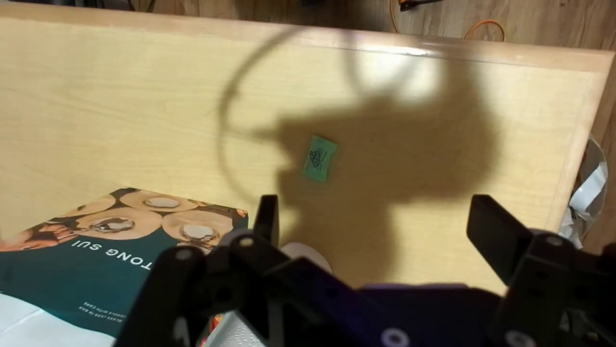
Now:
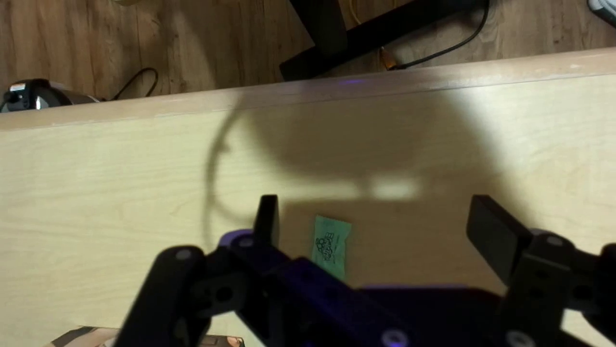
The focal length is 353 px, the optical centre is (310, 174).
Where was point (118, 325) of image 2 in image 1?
[156, 190]
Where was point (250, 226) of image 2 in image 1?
[263, 134]
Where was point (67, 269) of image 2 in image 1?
[118, 144]
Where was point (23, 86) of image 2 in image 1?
out of view
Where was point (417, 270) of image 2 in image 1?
[377, 183]
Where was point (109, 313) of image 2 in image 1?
[149, 181]
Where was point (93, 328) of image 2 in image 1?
[137, 190]
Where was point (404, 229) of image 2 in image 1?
[374, 154]
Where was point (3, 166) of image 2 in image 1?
[66, 53]
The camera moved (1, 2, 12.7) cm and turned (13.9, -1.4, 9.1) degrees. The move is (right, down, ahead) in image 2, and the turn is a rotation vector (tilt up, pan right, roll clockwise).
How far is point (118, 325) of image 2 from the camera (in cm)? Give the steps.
In image 1: (156, 190)
Lens distortion: small
Without the rotation = (156, 190) rotated by (-13.9, 1.4, -9.1) degrees = (170, 303)
Disparity in x = 170 - 118 = 52 px
Pixels from centre = 170 - 310 = -140 px
Depth = (focal length × move right - pixels from centre × move ahead) / disparity = (353 × 1 - (-140) × 12.7) / 52 = (353 - (-1778)) / 52 = 2131 / 52 = 41.0 cm
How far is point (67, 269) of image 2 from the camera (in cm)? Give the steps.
In image 1: (118, 144)
Lens distortion: small
Without the rotation = (118, 144) rotated by (-13.9, 1.4, -9.1) degrees = (130, 260)
Disparity in x = 130 - 67 = 63 px
Pixels from centre = 130 - 310 = -180 px
Depth = (focal length × move right - pixels from centre × move ahead) / disparity = (353 × 1 - (-180) × 12.7) / 63 = (353 - (-2286)) / 63 = 2639 / 63 = 41.9 cm
